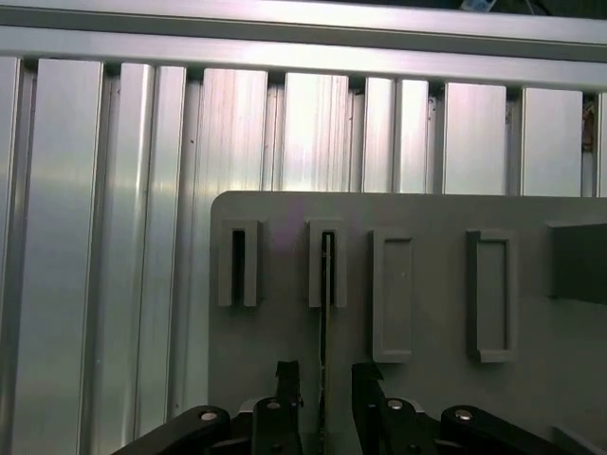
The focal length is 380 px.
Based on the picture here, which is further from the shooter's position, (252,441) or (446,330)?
(446,330)

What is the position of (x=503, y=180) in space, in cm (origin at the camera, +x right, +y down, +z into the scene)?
(9.9, -2.6, 18.5)

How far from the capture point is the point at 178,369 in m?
0.179

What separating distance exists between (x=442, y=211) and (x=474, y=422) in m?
0.097

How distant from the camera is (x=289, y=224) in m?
0.173

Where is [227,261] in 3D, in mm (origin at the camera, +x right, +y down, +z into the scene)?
(-31, 12, 153)

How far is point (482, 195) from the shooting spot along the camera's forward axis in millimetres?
178

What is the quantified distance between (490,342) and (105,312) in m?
0.179

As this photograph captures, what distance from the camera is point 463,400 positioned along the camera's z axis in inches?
6.81

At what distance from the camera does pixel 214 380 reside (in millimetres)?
171

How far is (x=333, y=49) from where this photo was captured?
0.609 feet

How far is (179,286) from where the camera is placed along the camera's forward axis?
0.593 feet

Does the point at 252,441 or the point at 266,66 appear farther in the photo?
the point at 266,66

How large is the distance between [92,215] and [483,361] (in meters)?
0.192

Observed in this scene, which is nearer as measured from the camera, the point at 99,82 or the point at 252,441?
the point at 252,441

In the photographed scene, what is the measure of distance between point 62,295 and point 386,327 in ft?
0.500

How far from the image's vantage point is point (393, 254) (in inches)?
6.54
